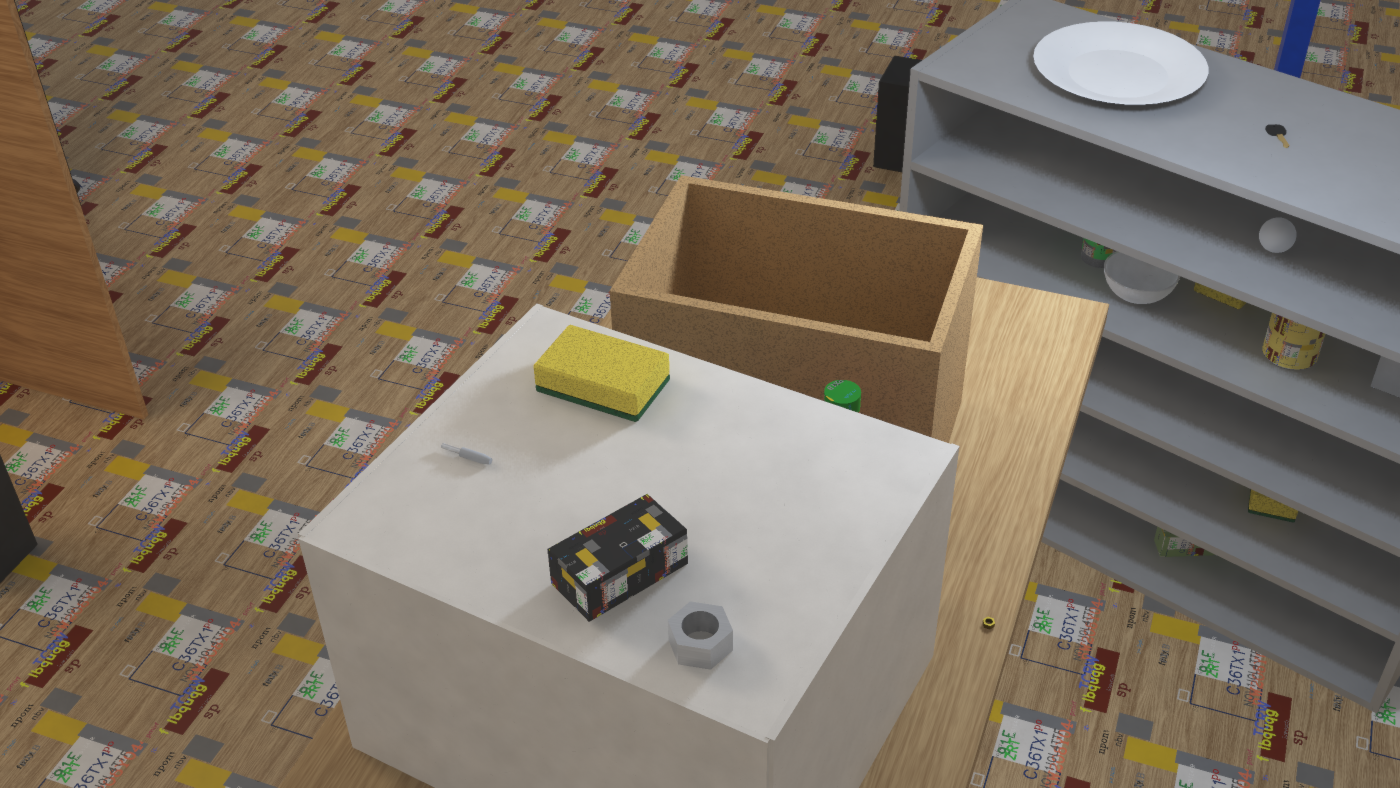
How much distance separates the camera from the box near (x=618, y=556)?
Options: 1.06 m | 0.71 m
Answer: 1.06 m
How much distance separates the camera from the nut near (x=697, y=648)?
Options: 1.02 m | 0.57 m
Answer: 1.02 m
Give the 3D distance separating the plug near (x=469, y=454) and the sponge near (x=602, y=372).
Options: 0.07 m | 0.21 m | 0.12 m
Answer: 0.12 m
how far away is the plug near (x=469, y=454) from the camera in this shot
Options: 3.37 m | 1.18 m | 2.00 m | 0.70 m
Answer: 1.18 m
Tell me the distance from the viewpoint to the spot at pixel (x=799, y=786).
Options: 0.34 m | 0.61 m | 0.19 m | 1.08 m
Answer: 1.08 m
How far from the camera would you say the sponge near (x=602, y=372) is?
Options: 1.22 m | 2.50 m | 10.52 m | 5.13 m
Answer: 1.22 m
